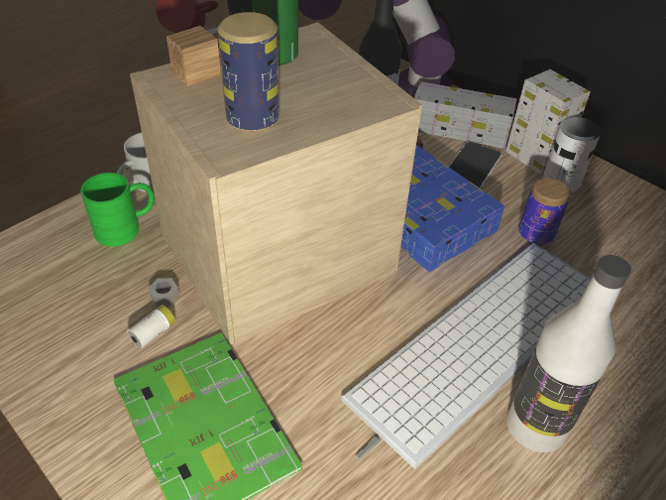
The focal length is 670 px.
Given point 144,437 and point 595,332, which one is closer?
point 595,332

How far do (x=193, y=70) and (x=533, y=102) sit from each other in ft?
2.058

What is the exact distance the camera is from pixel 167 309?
37.34 inches

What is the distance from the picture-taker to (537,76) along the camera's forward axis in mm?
1189

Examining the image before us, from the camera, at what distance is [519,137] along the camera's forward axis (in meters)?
1.247

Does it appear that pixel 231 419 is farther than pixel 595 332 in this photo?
Yes

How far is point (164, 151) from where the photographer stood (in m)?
0.871

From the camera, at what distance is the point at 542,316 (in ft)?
3.232

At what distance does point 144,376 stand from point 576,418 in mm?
552

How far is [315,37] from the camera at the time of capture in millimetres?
964

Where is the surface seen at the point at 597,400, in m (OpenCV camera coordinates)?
(0.352, 0.201, 0.909)

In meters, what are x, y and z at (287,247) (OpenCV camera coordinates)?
(-0.060, -0.003, 0.875)

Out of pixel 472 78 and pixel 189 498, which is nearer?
pixel 189 498

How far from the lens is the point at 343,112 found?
0.831m

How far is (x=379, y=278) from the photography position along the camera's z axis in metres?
1.044

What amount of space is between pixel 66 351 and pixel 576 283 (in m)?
0.760

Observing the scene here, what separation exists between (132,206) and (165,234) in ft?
0.224
